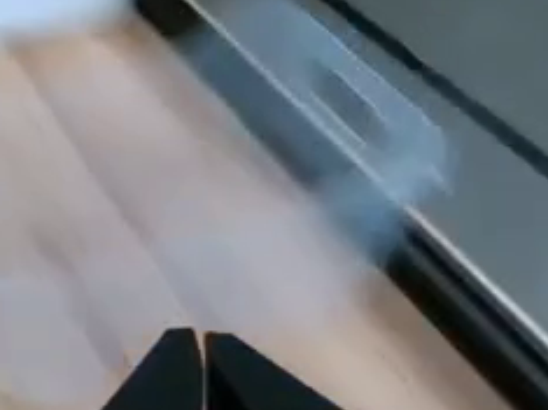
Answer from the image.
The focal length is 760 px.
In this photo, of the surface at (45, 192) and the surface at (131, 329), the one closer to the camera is the surface at (131, 329).
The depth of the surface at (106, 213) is 0.368 metres.
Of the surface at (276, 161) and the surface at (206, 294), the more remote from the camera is the surface at (276, 161).
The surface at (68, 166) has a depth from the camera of 0.388 metres.
